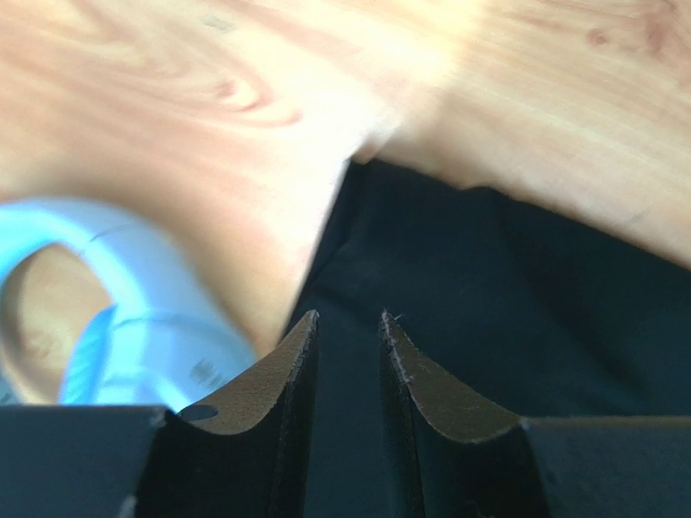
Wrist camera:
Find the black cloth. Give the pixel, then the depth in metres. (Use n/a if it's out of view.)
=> (554, 302), 0.219 m
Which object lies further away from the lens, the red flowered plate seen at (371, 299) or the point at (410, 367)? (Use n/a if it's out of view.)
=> n/a
